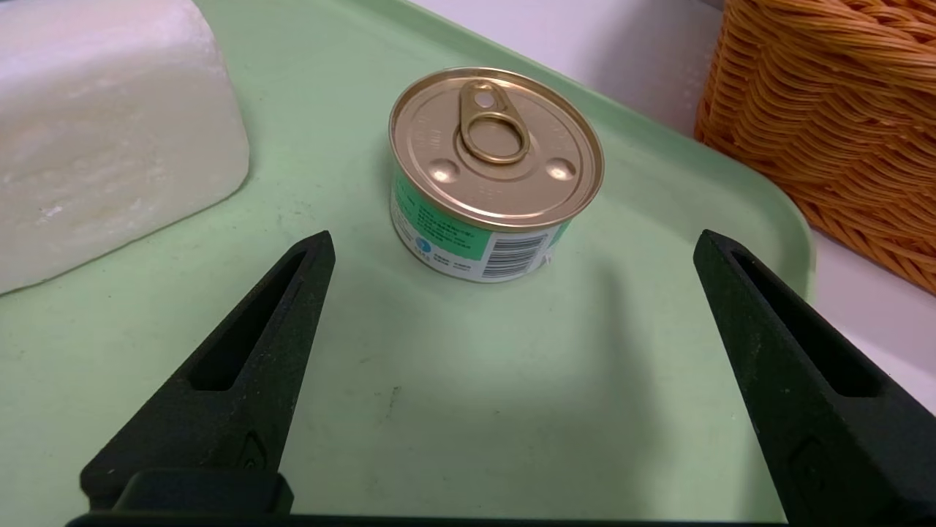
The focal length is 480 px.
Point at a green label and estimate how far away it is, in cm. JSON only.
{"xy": [459, 238], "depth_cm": 13.6}
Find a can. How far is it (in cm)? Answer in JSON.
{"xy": [495, 145], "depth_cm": 14.4}
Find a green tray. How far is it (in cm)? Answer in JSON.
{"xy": [521, 397], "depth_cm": 13.8}
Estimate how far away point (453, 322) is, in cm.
14.7
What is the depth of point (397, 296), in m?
0.15
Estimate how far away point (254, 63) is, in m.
0.19
